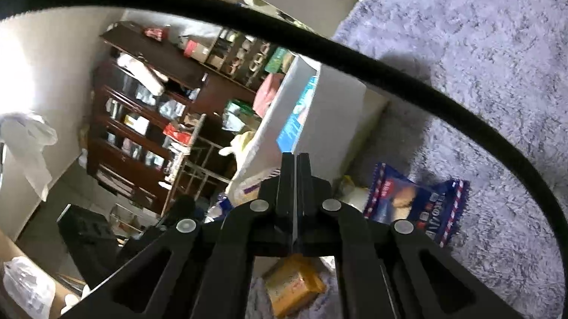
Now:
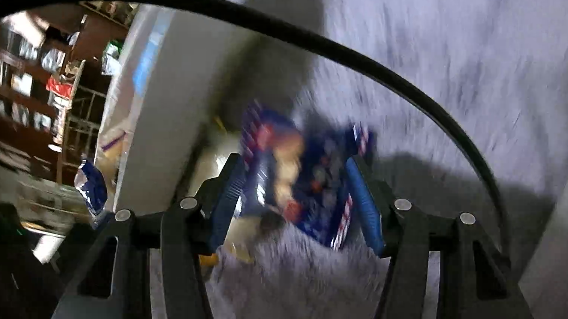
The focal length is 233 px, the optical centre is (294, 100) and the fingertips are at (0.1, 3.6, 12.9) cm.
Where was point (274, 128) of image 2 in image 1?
[394, 182]
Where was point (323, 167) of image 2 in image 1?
[428, 212]
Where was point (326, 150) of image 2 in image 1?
[431, 200]
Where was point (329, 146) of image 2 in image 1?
[433, 197]
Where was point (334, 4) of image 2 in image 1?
[437, 78]
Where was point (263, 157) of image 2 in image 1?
[384, 199]
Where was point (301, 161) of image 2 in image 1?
[411, 207]
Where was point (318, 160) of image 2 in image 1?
[425, 207]
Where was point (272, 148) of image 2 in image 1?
[391, 196]
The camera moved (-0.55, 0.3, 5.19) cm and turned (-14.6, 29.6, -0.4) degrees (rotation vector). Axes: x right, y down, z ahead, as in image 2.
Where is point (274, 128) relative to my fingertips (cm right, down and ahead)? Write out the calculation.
Same point in image 1: (394, 182)
Lens distortion: too large to triangulate
Estimated depth ≈ 15.3 cm
Right of the camera = (x - centre x) × depth / focal length = (274 - 294) × 15.3 / 233 = -1.3 cm
Down from the camera = (y - centre y) × depth / focal length = (128 - 100) × 15.3 / 233 = 1.8 cm
Offset = (right, down, depth) - fingertips = (-1.3, 1.8, 15.3) - (0.1, 3.6, 12.9) = (-1.4, -1.8, 2.4) cm
Between the fingers? no
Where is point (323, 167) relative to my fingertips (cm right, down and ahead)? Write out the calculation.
Same point in image 1: (428, 212)
Lens distortion: too large to triangulate
Estimated depth ≈ 14.1 cm
Right of the camera ≈ 1.8 cm
Down from the camera ≈ 4.2 cm
Offset = (right, down, depth) - fingertips = (1.8, 4.2, 14.1) - (0.1, 3.6, 12.9) = (1.7, 0.6, 1.2) cm
Between the fingers? maybe
